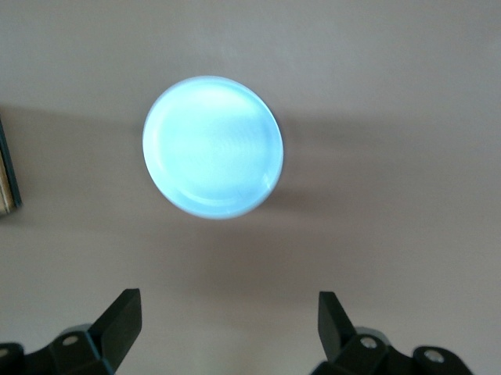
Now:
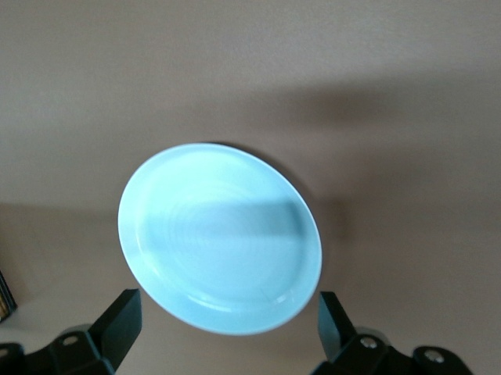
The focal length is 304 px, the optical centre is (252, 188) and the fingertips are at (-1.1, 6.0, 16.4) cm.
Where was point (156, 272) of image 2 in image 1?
[164, 171]
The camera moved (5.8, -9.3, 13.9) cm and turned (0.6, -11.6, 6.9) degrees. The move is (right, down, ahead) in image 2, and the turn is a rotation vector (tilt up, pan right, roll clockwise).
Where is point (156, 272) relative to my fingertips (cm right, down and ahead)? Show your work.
Match in image 1: (164, 171)
Lens distortion: small
Without the rotation = (164, 171) rotated by (-0.6, 11.6, -6.9) degrees = (227, 181)
Shift in y = 181 - 272 = -91 px
Pixels from centre = 181 - 188 = -7 px
Depth = (focal length · move down - pixels from centre · move ahead) / shift = (304 · (-9.3) - (-7) · 13.9) / (-91) = (-2827.2 - (-97.3)) / (-91) = -2729.9 / (-91) = 30.0 cm
Right of the camera = (x - centre x) · depth / focal length = (156 - 252) · 30.0 / 304 = -9.5 cm
Down from the camera = (y - centre y) · depth / focal length = (272 - 188) · 30.0 / 304 = 8.3 cm
Offset = (right, down, depth) - fingertips = (-9.5, 8.3, 30.0) - (-1.1, 6.0, 16.4) = (-8.4, 2.3, 13.6) cm
If I closed now, would that point be between the fingertips? no
